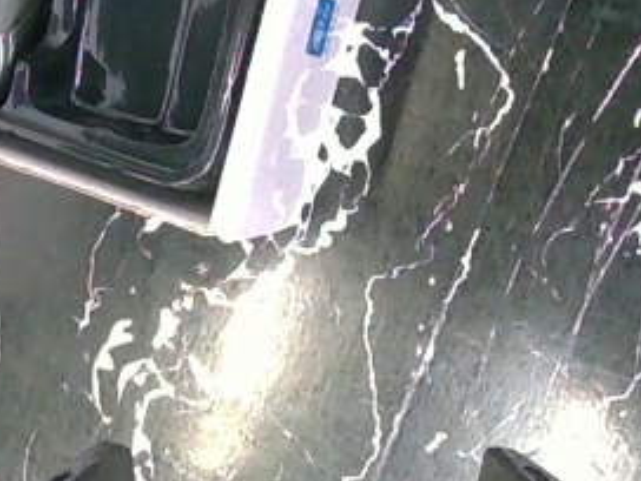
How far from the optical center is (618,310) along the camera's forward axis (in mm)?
268

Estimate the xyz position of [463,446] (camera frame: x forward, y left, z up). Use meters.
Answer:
(0.287, -0.045, -0.065)

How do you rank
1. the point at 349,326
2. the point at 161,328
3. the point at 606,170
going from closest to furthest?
the point at 606,170 < the point at 349,326 < the point at 161,328

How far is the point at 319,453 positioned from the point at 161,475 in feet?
0.202

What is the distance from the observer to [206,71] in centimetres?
26.1

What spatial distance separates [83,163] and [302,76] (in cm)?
6.4

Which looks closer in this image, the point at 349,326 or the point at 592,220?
the point at 592,220

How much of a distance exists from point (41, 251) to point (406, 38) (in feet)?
0.484

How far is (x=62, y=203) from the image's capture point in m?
0.324

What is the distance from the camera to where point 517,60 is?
0.271m

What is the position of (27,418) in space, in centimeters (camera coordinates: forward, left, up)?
(33.9, 11.0, -6.7)

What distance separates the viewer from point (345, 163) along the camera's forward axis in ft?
0.953

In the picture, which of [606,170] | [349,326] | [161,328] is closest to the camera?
[606,170]

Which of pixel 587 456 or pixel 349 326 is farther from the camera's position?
pixel 349 326

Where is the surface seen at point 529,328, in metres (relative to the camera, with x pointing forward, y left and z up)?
(0.277, -0.063, -0.027)

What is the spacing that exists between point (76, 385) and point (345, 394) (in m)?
0.102

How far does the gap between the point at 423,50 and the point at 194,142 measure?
0.077 metres

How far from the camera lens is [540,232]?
27.3 cm

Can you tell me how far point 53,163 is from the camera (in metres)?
0.257

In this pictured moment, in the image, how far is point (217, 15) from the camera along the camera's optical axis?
0.254 metres

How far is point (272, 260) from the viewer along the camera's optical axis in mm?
301
